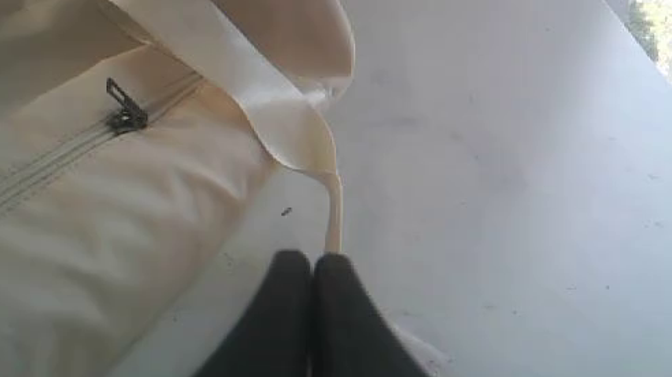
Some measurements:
1. gripper has to go right for the grey zipper at pixel 43,170? Reply YES or NO.
NO.
2. gripper has to go right for the beige fabric duffel bag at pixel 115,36? Reply YES or NO.
NO.
3. Would the hand remain short of the grey zipper at pixel 43,170 following a 0.3m forward move along its axis? Reply YES or NO.
NO.
4. By how much should the gripper move forward to bring its tips level with the beige fabric duffel bag? In meters, please. A rough figure will do. Reply in plain English.
Projected onto the approach axis, the distance from the fingertips to the beige fabric duffel bag comes to 0.23m.
